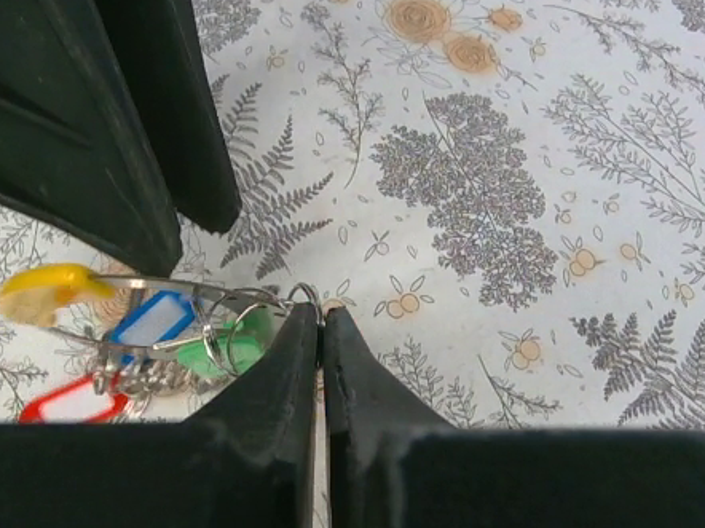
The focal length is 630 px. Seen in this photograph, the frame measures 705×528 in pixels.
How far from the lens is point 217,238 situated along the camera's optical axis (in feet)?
1.021

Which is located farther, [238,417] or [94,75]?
[94,75]

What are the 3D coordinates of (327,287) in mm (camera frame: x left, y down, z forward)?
(12, 11, 306)

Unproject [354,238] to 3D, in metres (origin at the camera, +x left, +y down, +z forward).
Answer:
(-0.001, -0.013, 0.318)

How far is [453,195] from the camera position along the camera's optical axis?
33.3 centimetres

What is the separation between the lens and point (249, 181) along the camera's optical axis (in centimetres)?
32.6

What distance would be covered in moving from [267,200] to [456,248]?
10.0cm

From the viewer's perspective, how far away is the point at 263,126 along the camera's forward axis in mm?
340

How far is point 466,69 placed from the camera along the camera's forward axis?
36.8 centimetres

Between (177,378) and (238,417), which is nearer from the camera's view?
(238,417)

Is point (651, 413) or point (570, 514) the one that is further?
point (651, 413)

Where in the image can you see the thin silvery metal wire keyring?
[208,287]

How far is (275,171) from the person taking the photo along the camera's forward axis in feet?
1.081

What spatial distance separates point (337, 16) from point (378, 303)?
0.610ft

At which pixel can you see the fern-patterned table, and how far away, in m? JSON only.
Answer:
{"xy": [557, 94], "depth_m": 0.366}

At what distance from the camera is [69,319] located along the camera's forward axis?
28.7 centimetres

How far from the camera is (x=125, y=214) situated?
145mm

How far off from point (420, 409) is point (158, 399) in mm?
216

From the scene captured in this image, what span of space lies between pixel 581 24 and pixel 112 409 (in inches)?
13.74
